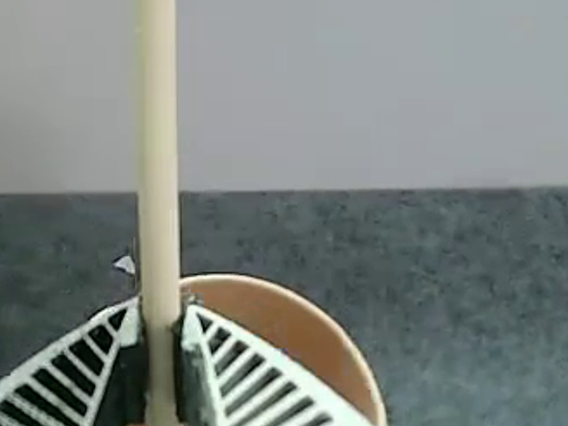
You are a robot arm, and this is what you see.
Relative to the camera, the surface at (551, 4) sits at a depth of 397mm.
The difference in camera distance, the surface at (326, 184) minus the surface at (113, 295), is 76mm.
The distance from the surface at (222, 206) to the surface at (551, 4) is 197mm.
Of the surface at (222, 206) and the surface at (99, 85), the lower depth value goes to the surface at (99, 85).
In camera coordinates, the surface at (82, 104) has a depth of 385mm.
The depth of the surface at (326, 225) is 461mm.
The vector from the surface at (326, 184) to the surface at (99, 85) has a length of 159mm.
